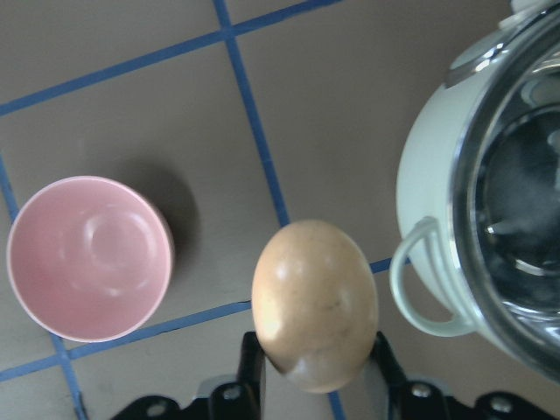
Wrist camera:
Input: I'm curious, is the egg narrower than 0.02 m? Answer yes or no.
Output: No.
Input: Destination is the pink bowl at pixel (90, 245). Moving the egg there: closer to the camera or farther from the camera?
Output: Farther.
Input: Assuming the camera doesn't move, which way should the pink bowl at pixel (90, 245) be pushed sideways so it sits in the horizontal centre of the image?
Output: Right.
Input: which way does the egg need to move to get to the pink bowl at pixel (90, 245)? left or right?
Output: Left.
